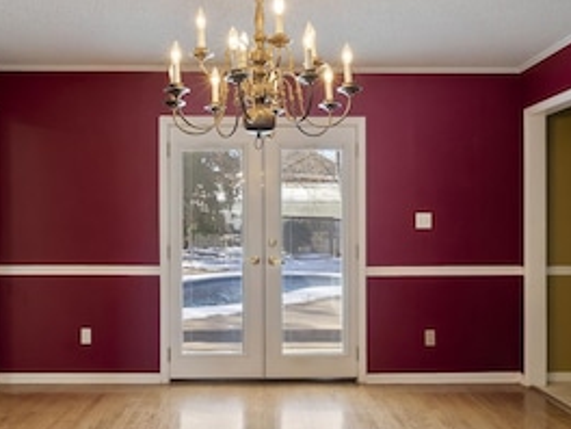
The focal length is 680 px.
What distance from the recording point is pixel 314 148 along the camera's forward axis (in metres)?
5.41

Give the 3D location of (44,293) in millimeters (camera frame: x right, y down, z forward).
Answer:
(-1884, 618, 5246)

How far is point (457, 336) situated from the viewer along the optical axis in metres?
5.43

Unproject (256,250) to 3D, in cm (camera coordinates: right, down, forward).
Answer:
(-23, 28, 532)

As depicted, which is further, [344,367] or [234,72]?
[344,367]

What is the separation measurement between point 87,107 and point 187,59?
90 centimetres

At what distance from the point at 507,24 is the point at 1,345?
4.31 meters

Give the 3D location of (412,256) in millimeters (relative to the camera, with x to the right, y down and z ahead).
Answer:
(992, 337, 5411)

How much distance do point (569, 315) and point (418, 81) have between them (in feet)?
7.22

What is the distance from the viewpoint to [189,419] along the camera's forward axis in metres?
4.29

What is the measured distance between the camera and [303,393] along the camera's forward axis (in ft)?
16.4

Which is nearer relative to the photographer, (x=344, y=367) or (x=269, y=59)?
(x=269, y=59)

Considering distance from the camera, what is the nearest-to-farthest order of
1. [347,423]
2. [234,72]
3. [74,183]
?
[234,72] → [347,423] → [74,183]

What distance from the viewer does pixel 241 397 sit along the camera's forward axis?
487 cm

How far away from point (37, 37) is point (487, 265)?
12.2 ft

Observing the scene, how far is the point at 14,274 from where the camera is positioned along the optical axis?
523 cm

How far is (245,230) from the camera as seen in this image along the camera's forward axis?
17.5 ft

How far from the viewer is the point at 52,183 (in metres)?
5.26

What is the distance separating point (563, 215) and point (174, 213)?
10.1ft

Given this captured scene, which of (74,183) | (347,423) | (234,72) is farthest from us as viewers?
(74,183)

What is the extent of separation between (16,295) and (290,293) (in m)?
2.15

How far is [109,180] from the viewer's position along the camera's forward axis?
17.3 ft

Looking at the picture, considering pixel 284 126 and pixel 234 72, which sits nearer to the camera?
pixel 234 72
